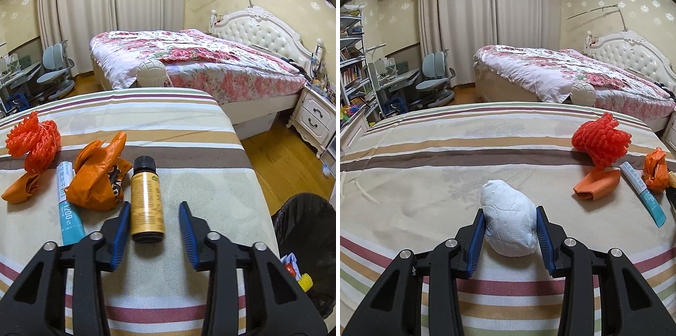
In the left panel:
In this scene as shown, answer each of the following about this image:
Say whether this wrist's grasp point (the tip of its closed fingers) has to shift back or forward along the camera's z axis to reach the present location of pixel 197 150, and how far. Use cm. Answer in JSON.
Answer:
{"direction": "forward", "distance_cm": 4.6}

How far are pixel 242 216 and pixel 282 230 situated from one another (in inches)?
6.40

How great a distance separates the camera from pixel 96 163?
112mm

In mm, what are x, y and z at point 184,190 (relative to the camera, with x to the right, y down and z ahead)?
(15, 20, 142)

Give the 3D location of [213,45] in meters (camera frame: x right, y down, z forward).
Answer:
(0.372, -0.940, 0.926)

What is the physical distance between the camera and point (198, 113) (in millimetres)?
226

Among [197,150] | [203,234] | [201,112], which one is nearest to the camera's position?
[203,234]

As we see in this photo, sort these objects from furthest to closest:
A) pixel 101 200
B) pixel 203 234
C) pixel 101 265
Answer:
pixel 101 200 > pixel 203 234 > pixel 101 265

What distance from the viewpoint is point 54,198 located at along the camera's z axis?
0.125 meters

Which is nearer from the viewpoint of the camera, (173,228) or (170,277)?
(170,277)

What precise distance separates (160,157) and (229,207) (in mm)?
85

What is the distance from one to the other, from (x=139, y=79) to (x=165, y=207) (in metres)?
0.430

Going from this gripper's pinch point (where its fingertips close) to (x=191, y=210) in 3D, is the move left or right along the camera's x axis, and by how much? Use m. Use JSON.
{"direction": "right", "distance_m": 0.029}

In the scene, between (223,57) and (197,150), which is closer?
(197,150)

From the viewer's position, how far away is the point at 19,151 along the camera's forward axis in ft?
0.331

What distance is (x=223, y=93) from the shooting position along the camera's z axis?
65.2cm

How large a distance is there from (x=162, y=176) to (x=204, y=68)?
0.557 metres

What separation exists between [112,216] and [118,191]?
0.022 meters

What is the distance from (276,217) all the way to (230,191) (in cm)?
13.5

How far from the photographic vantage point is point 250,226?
12.2 cm

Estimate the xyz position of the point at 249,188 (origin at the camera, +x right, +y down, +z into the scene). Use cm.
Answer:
(8.3, 2.1, 14.7)

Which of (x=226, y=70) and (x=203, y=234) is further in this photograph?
(x=226, y=70)

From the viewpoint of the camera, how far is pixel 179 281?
0.093 metres

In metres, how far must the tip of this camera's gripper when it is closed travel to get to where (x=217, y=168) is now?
0.076

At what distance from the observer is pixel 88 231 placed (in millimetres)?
110

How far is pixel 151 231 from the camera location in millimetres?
95

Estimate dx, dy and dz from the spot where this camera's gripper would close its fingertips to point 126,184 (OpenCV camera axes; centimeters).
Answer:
(-2.9, -2.0, 1.2)
